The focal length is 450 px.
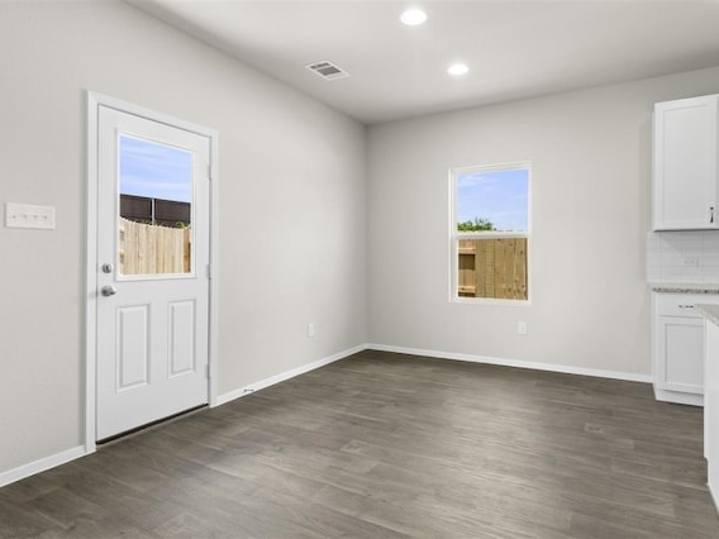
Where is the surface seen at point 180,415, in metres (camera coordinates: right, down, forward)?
(-1.31, 1.07, 3.31)

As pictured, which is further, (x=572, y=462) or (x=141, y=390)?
(x=141, y=390)

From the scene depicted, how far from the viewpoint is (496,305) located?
485cm

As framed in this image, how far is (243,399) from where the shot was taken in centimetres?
372

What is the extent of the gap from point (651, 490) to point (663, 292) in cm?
191

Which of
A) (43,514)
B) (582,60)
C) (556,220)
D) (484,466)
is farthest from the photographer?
(556,220)

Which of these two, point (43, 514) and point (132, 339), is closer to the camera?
point (43, 514)

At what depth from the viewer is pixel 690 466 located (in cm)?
241

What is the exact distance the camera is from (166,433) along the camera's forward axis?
9.86 feet

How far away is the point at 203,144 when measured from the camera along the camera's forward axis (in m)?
3.44

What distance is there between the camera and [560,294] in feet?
14.7

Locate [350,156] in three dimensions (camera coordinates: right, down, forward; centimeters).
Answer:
(-11, -135, 534)

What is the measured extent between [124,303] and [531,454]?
268 centimetres

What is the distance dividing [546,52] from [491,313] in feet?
8.47

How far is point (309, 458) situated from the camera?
2.61m

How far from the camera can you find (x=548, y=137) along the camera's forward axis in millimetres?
4510

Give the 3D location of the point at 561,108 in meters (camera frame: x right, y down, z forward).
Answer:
(2.02, -1.62, 4.44)

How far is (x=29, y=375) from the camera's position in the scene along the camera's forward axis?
245 cm

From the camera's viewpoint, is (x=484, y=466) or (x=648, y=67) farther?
(x=648, y=67)

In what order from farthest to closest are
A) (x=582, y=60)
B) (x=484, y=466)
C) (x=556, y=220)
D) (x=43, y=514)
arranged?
(x=556, y=220) → (x=582, y=60) → (x=484, y=466) → (x=43, y=514)

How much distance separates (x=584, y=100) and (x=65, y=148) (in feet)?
14.3

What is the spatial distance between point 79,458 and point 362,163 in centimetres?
417

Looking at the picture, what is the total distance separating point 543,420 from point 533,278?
1842mm
